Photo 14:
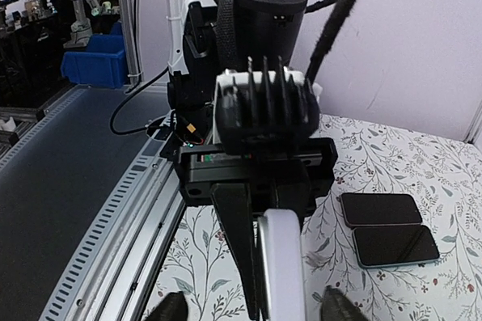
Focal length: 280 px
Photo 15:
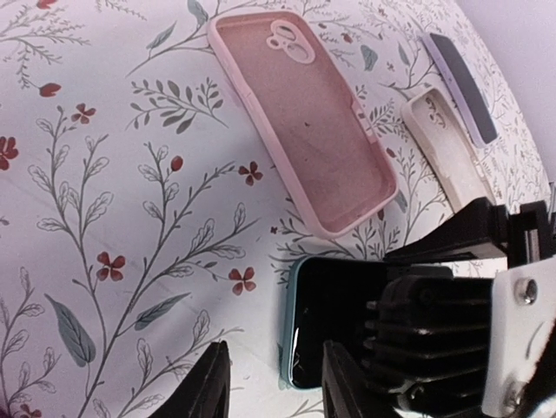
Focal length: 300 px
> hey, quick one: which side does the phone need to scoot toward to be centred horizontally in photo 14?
left
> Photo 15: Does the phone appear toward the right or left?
right
